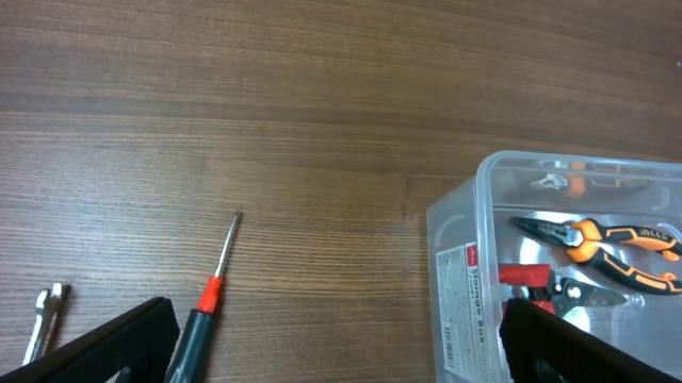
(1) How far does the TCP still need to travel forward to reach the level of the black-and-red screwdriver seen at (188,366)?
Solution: 7.5 cm
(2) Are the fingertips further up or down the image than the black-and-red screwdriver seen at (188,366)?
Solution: Up
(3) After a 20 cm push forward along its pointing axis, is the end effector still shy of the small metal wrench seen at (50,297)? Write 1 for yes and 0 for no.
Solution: 0
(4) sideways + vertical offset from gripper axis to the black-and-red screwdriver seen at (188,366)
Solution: Left: 9.6 cm, down: 12.2 cm
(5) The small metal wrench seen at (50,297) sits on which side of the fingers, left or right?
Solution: Left
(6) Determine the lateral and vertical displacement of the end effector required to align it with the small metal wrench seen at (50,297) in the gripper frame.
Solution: Left: 18.7 cm, down: 8.6 cm
